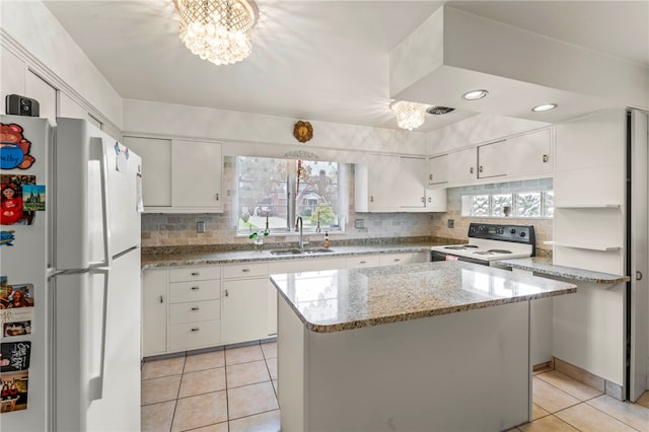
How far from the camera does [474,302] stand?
1.41 metres

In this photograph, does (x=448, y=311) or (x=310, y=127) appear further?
(x=310, y=127)

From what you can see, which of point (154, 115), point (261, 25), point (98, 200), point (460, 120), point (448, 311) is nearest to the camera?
point (98, 200)

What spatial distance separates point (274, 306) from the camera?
3074mm

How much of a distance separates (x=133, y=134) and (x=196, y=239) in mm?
1201

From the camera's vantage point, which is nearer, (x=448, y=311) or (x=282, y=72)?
(x=448, y=311)

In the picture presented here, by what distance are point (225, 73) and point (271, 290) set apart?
6.56 ft

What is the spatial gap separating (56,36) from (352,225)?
322cm

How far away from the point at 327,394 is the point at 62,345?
105 centimetres

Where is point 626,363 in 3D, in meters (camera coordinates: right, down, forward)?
(2.12, 1.04, 2.13)

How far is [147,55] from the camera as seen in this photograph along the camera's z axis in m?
2.03

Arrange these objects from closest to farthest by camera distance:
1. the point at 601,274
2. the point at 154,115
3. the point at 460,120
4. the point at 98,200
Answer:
the point at 98,200 < the point at 601,274 < the point at 154,115 < the point at 460,120

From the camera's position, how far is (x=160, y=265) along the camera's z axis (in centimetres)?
269

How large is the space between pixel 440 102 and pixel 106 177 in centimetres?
192

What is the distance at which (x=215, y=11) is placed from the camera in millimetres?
1396

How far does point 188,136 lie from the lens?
119 inches

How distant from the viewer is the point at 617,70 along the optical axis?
6.65ft

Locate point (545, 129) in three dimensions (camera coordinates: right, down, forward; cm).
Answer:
(194, -76, 266)

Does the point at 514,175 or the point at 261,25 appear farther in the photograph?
the point at 514,175

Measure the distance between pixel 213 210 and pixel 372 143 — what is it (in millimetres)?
2039

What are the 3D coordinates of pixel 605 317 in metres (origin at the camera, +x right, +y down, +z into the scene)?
(2.07, 0.75, 2.23)

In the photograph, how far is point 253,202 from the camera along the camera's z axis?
361 cm

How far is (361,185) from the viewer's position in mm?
3920
